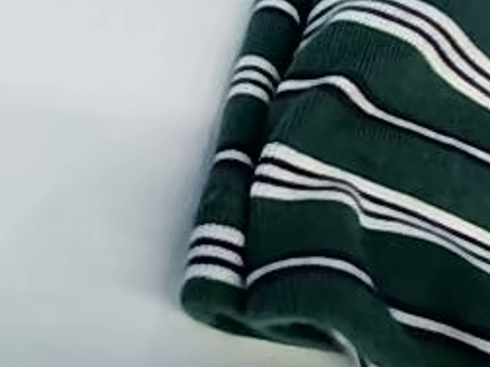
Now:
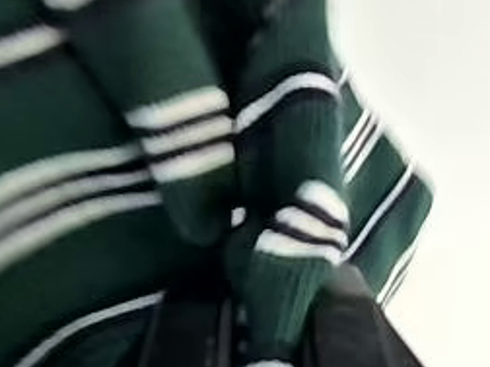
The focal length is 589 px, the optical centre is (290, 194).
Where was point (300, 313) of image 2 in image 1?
moved
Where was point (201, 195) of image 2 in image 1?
moved
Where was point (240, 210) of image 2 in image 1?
moved
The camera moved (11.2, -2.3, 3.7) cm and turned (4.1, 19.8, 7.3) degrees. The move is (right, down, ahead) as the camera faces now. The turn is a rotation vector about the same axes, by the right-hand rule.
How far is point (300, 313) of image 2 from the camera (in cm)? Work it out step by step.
Match in image 1: it moved, so can't triangulate
Estimated depth ~ 7.1 cm
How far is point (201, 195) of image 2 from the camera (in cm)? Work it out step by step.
Match in image 1: it moved, so can't triangulate
Estimated depth ~ 8.1 cm
